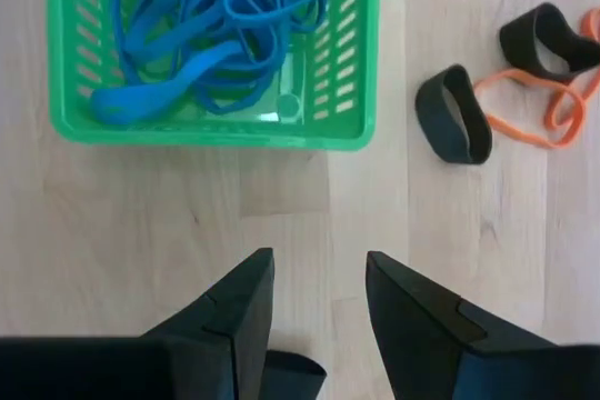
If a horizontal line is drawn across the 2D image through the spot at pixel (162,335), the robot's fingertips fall above it.
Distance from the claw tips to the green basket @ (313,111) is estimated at 9.6 centimeters.
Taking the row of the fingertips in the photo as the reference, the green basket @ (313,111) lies above it.
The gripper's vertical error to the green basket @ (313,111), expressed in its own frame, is 3.4 centimeters up.
